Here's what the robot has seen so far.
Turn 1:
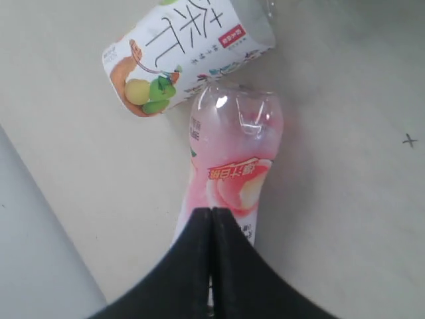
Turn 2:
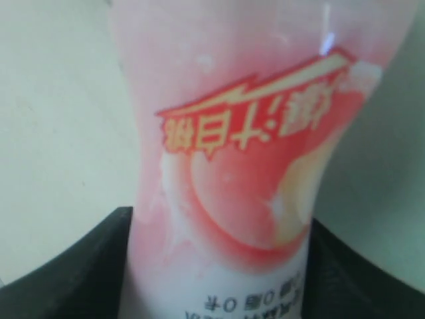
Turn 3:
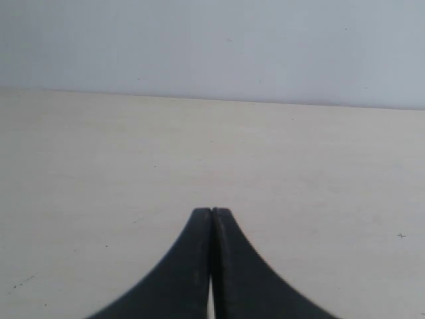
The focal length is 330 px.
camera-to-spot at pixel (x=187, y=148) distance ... 0.511 m
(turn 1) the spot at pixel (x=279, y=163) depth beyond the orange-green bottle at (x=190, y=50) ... 0.055 m
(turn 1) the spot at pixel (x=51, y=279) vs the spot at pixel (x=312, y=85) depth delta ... 0.154 m
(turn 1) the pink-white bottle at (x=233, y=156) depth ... 0.209 m
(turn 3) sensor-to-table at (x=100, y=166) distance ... 0.448 m
